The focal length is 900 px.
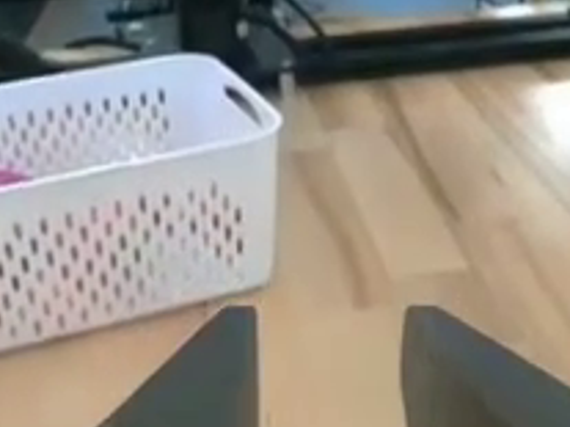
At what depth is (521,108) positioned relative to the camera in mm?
649

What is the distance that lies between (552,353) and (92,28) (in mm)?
813

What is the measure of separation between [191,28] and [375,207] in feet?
0.856

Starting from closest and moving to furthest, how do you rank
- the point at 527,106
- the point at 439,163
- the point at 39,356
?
the point at 39,356, the point at 439,163, the point at 527,106

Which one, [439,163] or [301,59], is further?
[301,59]

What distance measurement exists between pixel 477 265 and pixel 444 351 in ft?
1.239

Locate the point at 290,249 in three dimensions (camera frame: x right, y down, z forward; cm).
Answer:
(0.3, 1.9, 48.7)

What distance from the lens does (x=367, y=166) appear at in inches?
22.74

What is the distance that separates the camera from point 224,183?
408mm

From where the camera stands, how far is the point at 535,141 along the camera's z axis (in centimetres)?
59.7

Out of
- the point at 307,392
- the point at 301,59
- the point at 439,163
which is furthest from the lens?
the point at 301,59

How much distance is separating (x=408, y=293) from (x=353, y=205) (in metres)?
0.102

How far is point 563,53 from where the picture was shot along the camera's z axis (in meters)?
0.748

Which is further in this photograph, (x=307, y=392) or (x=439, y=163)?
(x=439, y=163)

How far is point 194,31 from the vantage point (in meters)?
0.702

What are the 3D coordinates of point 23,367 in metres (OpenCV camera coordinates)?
(-0.119, 0.070, 0.404)

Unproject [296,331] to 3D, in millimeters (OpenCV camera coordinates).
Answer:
(5, 54, 417)

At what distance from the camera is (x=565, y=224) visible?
1.619 feet

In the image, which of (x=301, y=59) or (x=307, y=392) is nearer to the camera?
(x=307, y=392)

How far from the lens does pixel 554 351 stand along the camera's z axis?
1.287 feet

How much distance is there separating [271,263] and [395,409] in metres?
0.110

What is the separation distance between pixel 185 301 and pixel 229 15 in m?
0.331

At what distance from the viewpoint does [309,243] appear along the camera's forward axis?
19.36 inches
